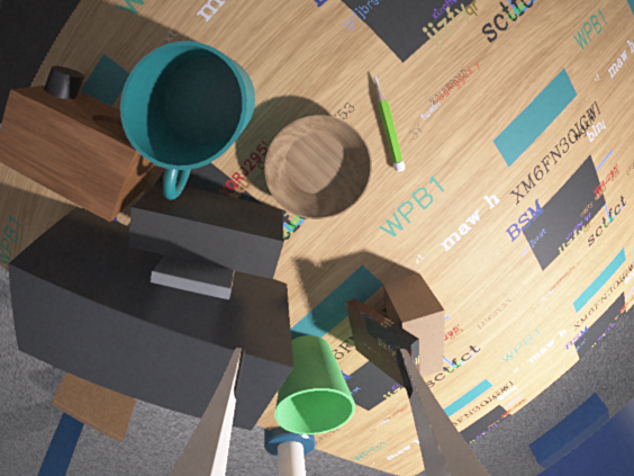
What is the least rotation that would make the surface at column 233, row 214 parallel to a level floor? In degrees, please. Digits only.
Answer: 90
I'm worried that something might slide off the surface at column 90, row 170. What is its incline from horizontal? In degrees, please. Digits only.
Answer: 0
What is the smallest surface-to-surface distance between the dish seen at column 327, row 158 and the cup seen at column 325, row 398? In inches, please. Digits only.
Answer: 6.4
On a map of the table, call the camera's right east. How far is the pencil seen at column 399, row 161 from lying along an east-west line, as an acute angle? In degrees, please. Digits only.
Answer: 72
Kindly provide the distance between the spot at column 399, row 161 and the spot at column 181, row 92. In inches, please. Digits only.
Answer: 8.6
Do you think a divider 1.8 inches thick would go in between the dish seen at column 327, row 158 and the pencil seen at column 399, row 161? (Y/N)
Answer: N
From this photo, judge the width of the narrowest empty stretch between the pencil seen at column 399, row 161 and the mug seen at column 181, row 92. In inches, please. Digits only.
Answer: 4.4
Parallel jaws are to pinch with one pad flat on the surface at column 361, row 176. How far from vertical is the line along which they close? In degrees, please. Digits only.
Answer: 53
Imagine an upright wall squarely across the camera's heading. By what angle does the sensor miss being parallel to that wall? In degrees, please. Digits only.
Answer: 64
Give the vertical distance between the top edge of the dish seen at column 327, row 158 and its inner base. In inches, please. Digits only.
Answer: 0.9
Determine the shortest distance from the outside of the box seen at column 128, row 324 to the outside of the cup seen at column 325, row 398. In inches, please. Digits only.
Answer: 0.9
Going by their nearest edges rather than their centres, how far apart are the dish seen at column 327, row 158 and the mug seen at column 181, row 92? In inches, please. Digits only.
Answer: 1.1
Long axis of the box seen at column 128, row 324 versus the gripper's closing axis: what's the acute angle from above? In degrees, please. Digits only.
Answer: 24
